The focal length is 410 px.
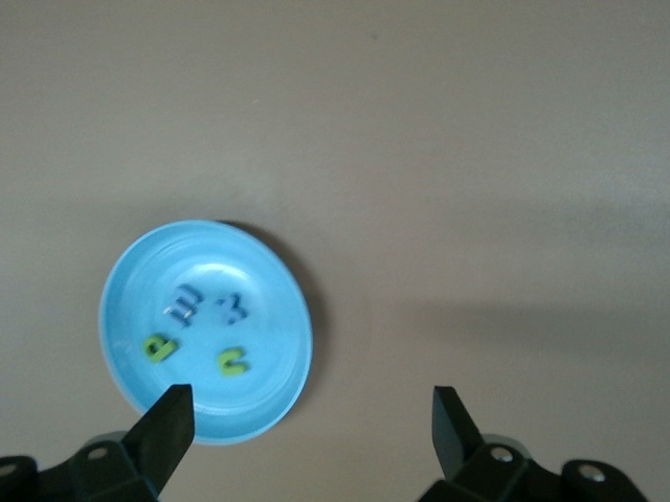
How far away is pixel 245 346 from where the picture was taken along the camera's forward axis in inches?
14.47

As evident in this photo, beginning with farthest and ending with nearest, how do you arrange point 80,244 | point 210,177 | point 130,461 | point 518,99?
1. point 80,244
2. point 210,177
3. point 518,99
4. point 130,461

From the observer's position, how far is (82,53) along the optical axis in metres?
0.37

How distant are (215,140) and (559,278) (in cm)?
30.8

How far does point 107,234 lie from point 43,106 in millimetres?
135

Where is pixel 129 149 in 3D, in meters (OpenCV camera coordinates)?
(-0.192, -0.098, 0.370)

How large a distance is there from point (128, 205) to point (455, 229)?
0.972ft

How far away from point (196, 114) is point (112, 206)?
12.0cm

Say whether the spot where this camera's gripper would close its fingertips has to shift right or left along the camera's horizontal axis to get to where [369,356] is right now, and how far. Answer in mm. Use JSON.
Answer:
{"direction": "right", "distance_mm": 37}

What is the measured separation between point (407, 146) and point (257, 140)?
128 mm

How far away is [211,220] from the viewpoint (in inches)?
14.30

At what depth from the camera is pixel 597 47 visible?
0.29m

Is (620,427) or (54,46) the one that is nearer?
(620,427)

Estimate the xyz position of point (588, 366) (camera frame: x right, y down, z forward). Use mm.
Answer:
(200, 89, 321)

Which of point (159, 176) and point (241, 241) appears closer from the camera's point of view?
point (241, 241)

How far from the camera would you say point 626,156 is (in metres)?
0.30

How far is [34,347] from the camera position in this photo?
0.42m

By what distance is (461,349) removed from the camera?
33.7 centimetres

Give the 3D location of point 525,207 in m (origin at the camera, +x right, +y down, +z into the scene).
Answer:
(0.145, -0.037, 0.314)

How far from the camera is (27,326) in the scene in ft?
1.36

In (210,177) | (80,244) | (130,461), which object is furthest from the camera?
(80,244)

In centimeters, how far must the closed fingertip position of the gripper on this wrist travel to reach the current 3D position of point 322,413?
21.8

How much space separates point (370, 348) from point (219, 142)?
22.2 centimetres

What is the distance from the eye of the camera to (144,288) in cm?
37.4

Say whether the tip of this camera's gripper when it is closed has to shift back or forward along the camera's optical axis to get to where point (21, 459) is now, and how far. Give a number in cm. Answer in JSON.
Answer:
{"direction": "back", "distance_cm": 6.3}

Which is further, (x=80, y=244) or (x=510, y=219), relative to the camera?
(x=80, y=244)

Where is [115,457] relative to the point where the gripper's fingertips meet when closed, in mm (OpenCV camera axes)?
(-46, -11, -62)
